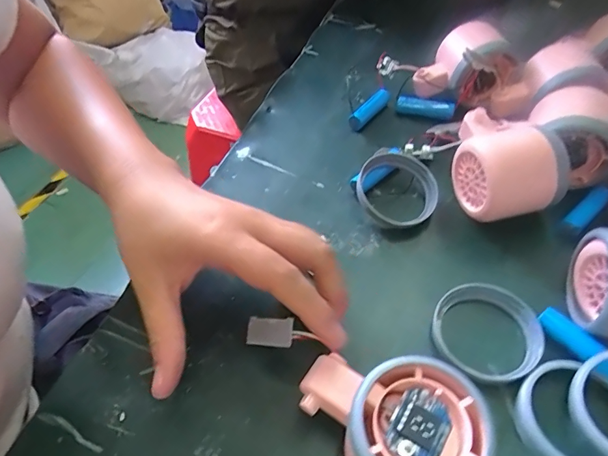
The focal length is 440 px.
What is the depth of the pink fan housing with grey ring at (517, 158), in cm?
29.5
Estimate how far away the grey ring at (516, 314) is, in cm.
25.1
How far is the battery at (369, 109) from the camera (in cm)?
38.6
